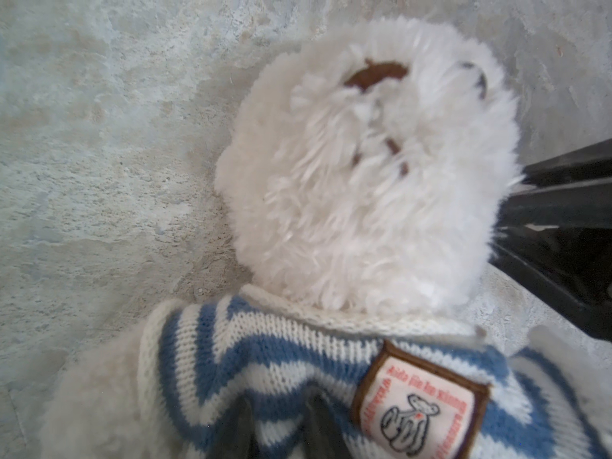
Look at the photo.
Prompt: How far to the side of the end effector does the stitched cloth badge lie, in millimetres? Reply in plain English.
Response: The left/right displacement of the stitched cloth badge relative to the tool tip is 41 mm right.

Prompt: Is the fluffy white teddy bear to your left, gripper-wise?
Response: no

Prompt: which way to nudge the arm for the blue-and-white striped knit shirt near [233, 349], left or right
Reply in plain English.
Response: The blue-and-white striped knit shirt is positioned to the gripper's left.

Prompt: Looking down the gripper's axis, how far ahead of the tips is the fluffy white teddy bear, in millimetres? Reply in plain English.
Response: Ignoring sideways offset, the fluffy white teddy bear is ahead of the fingertips along the tool axis by 17 mm.

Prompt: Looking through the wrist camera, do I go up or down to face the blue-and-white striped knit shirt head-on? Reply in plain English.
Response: In my own camera frame, to point at the blue-and-white striped knit shirt I have to go up.

